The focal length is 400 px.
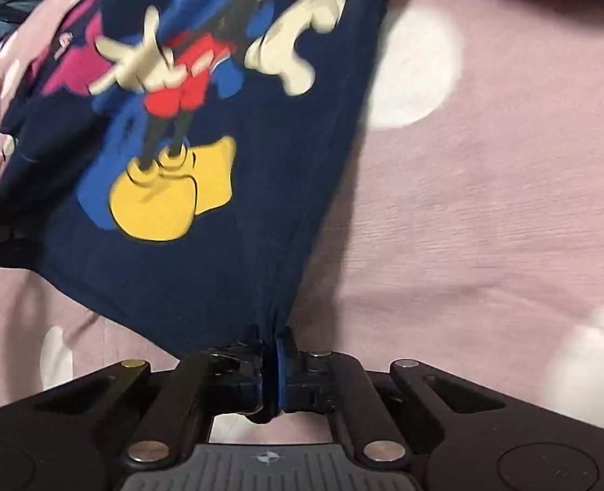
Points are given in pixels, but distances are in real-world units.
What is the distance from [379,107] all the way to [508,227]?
0.080 metres

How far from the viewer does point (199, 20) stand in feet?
0.826

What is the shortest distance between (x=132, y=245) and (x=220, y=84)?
103 millimetres

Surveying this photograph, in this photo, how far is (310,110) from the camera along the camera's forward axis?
172 mm

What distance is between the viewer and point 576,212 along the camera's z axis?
0.133 m

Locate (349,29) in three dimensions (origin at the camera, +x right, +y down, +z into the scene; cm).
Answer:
(2.4, -10.3, 17.3)

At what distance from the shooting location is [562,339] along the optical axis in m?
0.130

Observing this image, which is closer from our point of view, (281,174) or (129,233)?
(281,174)

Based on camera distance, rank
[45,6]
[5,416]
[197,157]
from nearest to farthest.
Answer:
[5,416] → [197,157] → [45,6]

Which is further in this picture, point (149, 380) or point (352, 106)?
point (352, 106)

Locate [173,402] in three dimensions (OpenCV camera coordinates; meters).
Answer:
(-0.024, 0.030, 0.070)

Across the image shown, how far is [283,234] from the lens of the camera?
166mm

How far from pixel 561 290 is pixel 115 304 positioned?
0.225 m

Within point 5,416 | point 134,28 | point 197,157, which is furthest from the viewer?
point 134,28

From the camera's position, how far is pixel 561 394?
0.127 m

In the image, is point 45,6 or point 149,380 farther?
point 45,6

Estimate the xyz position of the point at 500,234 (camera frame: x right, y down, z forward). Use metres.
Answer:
(0.080, -0.004, 0.148)

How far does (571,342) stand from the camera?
128mm

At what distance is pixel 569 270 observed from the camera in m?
0.132

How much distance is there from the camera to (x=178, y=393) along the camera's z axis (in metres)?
0.075

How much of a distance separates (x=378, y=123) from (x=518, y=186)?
70 millimetres

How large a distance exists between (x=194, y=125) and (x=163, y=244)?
0.067 m

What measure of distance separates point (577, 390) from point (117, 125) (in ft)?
1.042
